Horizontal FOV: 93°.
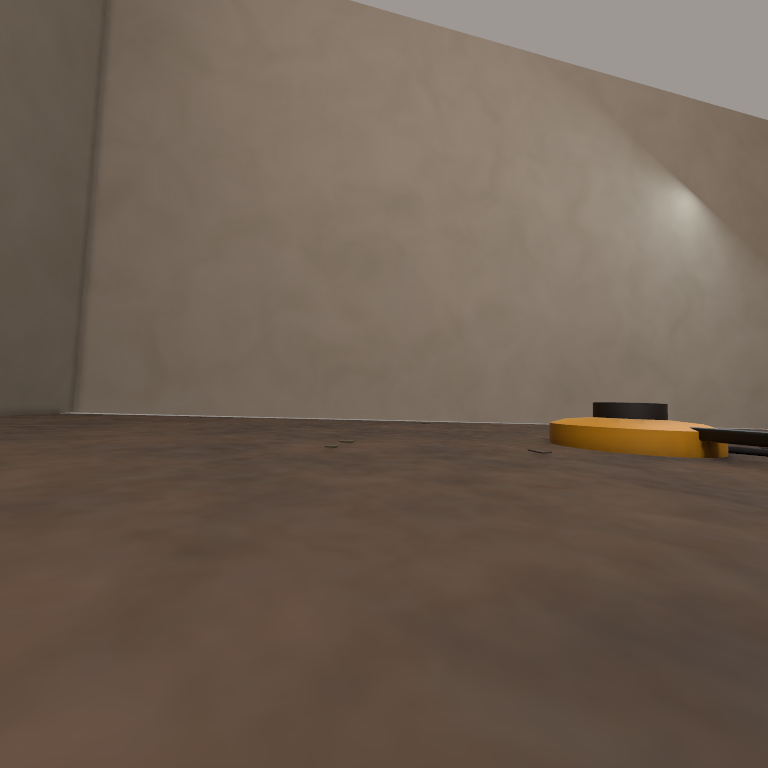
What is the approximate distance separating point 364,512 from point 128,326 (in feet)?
6.759

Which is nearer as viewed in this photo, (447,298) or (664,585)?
(664,585)

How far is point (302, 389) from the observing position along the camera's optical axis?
2037 mm

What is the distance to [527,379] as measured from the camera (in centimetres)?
236.7

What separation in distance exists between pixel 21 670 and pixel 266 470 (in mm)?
352

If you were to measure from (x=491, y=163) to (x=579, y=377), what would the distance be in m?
1.541

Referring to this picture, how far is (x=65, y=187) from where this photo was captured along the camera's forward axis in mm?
1649

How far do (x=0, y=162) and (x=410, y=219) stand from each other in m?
1.815

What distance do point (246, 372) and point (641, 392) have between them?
2652 mm

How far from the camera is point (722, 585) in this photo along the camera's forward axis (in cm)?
19.2

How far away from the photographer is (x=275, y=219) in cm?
204.7

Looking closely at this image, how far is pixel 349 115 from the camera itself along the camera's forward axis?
2.176 m

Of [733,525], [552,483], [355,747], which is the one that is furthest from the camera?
[552,483]

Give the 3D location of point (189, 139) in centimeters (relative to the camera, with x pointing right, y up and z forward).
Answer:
(-105.6, 132.7, 196.3)

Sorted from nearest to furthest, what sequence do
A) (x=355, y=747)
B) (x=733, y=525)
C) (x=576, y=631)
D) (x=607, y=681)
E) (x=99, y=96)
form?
(x=355, y=747) → (x=607, y=681) → (x=576, y=631) → (x=733, y=525) → (x=99, y=96)

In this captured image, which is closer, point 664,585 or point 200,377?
point 664,585

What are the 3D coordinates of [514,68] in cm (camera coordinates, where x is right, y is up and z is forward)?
(88.7, 214.5, 245.9)

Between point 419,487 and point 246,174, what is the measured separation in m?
2.223

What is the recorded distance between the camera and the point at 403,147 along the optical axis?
2.246m

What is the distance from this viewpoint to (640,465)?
624mm

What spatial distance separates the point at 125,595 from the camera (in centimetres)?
16.4

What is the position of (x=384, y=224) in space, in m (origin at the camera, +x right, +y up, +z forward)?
(0.003, 0.967, 2.194)

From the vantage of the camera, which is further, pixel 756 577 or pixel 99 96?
pixel 99 96
